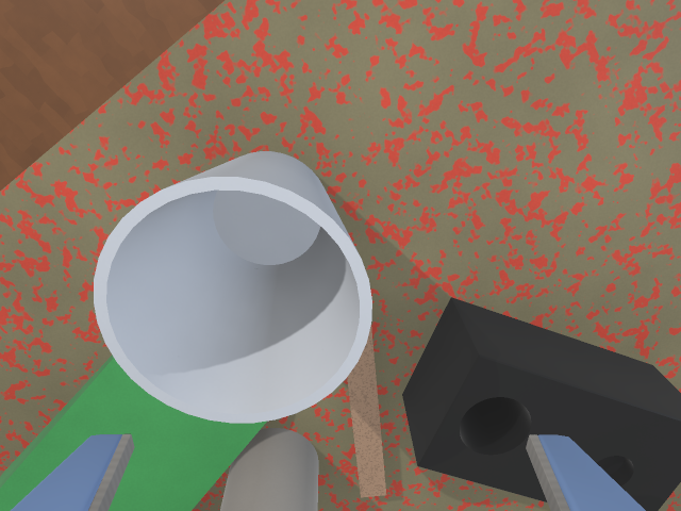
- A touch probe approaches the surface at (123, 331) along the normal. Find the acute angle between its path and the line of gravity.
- 83°
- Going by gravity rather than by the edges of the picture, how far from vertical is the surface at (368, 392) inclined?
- 90°
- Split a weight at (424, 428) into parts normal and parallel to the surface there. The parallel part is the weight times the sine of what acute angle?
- 90°
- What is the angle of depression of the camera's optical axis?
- 68°
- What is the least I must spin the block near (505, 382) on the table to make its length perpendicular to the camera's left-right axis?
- 66°
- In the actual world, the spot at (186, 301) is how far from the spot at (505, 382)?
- 109 mm
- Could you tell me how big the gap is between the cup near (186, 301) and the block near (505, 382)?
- 52 mm
